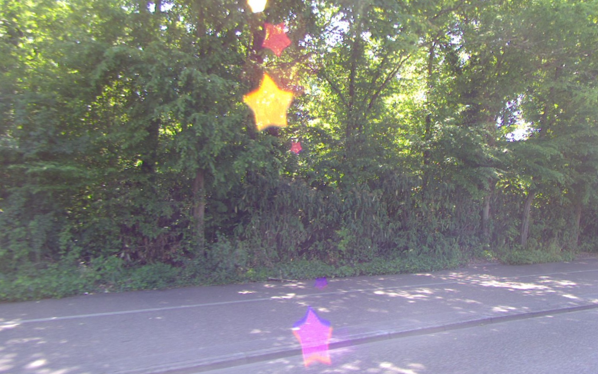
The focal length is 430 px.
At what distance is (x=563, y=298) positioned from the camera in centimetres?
762

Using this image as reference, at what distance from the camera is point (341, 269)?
10.2m

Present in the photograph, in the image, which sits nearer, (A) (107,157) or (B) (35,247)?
(B) (35,247)

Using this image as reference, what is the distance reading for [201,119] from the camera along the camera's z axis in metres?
8.07

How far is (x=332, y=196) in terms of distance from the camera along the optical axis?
11542mm

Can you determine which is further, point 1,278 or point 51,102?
point 51,102

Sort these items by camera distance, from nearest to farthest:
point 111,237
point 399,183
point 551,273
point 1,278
point 1,278
point 111,237
point 551,273
point 399,183

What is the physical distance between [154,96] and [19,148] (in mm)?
2728

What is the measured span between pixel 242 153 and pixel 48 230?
4.39 meters

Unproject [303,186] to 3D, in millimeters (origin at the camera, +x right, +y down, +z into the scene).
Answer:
(125, -3, 10721)

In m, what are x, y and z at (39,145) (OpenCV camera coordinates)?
(-5.01, -0.77, 8.42)

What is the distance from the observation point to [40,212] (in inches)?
338

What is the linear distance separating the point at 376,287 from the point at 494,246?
766cm

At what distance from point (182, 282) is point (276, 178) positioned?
11.9 ft

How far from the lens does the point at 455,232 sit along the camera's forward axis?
13520 millimetres

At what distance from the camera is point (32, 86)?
8354 millimetres

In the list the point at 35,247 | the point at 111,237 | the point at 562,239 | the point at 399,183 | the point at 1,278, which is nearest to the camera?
the point at 1,278

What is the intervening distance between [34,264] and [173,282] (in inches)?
97.1

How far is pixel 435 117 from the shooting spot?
1333 centimetres

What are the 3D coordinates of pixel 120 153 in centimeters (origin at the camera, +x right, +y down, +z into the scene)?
(-409, -73, 995)

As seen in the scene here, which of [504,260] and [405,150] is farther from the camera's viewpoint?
[405,150]

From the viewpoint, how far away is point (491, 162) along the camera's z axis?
1473 centimetres

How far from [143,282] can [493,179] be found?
13844 mm
